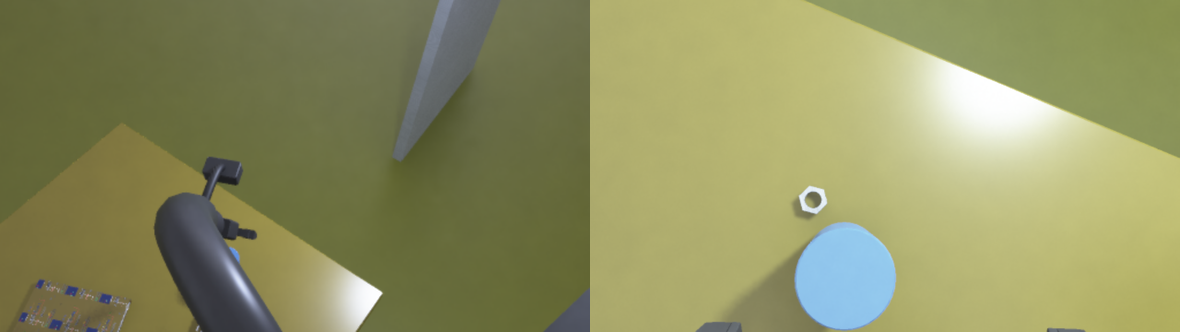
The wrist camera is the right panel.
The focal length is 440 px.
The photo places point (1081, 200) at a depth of 30.8 cm.
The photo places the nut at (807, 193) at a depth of 27.9 cm.
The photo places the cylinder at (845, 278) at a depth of 20.8 cm.
